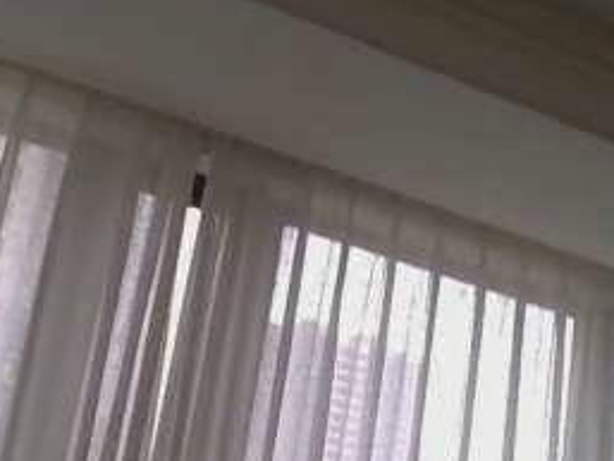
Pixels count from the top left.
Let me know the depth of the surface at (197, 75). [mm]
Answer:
It's 2389 millimetres away.
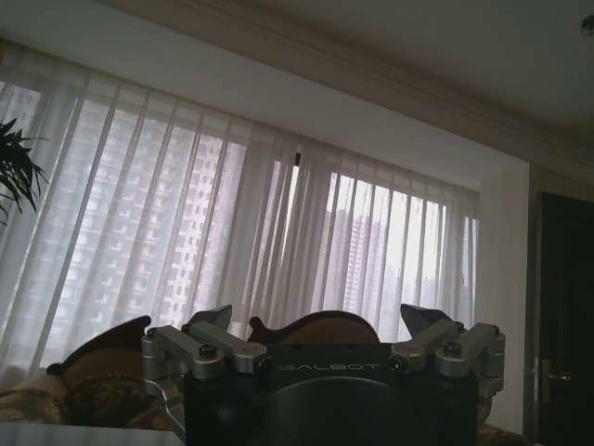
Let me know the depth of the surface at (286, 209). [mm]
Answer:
It's 2706 millimetres away.
